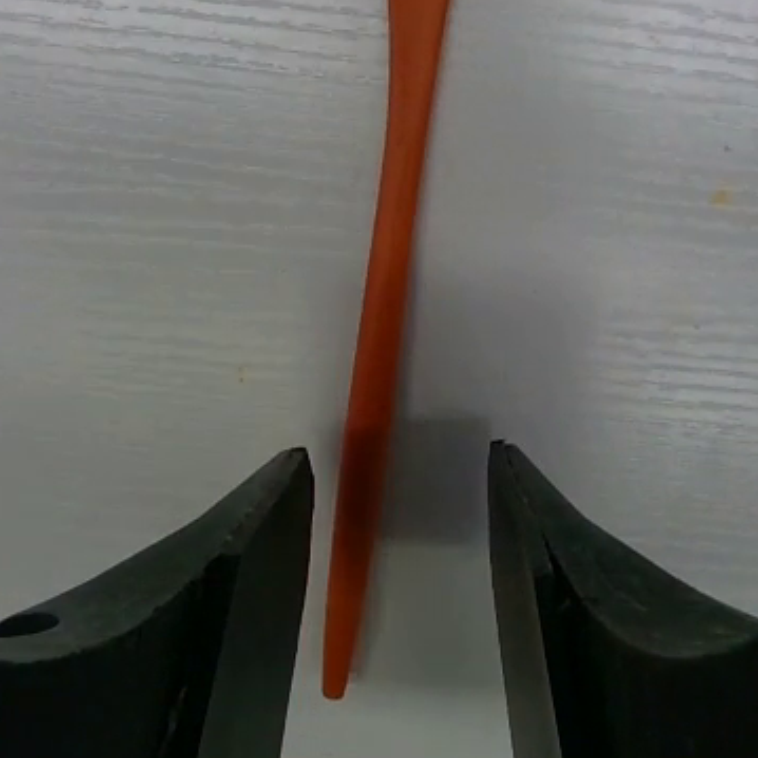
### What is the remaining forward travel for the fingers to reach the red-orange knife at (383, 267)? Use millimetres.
approx. 26 millimetres

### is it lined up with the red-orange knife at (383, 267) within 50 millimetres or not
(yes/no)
yes

